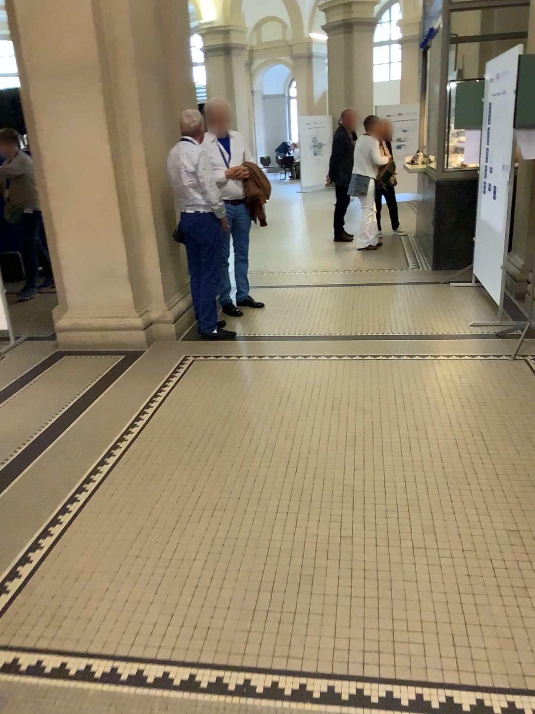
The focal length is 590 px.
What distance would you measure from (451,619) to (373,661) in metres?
0.30

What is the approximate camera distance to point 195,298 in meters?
4.57

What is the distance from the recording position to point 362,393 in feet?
11.6

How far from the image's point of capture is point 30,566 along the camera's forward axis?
2.22 metres

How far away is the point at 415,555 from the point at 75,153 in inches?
138

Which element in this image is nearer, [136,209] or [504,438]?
[504,438]

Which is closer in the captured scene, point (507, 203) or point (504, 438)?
point (504, 438)

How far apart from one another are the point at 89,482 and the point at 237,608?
1103mm

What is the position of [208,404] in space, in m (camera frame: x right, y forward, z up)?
(-0.35, 3.50, -0.29)

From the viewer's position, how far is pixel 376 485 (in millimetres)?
2594

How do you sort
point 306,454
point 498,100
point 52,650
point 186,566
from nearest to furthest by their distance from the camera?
point 52,650 → point 186,566 → point 306,454 → point 498,100

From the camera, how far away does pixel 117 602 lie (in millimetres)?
2016

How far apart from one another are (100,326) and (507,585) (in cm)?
348

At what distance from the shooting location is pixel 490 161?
4516 mm

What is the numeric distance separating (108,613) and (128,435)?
1.31 m

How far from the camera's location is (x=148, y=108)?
432 cm

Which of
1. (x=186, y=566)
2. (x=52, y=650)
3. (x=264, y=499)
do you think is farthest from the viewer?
(x=264, y=499)

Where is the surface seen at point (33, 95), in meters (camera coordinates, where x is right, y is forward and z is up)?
(-1.60, 4.04, 1.77)

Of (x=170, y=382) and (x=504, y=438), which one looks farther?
(x=170, y=382)

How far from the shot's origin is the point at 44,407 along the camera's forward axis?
3611mm

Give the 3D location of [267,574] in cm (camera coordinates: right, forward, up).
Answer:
(0, 210, -78)

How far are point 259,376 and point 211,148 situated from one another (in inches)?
70.0

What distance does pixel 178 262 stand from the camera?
4992 mm
